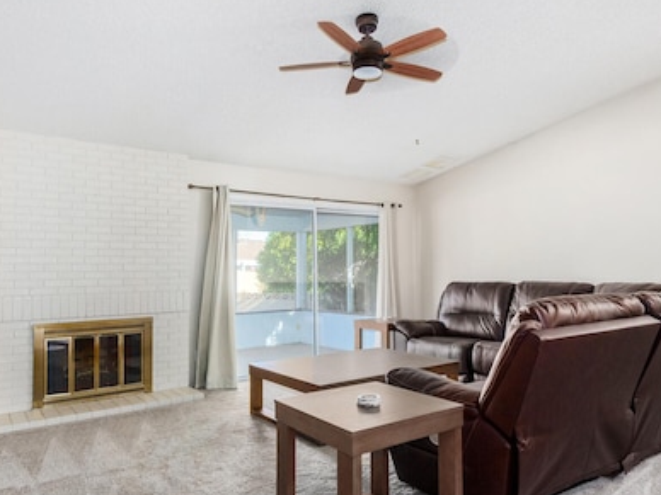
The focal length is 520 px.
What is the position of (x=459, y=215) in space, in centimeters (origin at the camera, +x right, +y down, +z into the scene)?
(163, -40, 642)

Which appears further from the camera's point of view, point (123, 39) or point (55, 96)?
point (55, 96)

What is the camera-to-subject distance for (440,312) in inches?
224

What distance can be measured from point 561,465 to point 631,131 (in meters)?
3.63

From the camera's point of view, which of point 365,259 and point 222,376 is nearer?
point 222,376

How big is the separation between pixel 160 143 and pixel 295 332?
8.35ft

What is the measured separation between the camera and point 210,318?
518cm

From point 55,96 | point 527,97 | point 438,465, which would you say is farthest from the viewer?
point 527,97

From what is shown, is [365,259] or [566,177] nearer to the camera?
[566,177]

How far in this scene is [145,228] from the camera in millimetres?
4842

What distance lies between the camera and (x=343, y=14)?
3.14 m

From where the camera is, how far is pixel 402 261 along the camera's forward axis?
22.6 ft

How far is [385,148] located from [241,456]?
11.7 ft

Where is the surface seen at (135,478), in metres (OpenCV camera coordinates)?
(-1.05, 1.26, 2.83)

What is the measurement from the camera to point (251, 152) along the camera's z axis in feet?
17.0

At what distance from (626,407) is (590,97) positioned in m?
3.33

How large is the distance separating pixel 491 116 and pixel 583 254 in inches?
65.4

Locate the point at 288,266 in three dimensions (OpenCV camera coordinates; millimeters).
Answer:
(-467, 219, 5945)

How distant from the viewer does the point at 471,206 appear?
20.5 ft

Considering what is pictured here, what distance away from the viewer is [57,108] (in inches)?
155

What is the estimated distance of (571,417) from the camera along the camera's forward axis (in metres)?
2.25

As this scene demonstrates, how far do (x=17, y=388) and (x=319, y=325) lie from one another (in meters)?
3.02

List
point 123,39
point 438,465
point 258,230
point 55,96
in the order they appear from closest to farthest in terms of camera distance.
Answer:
point 438,465, point 123,39, point 55,96, point 258,230
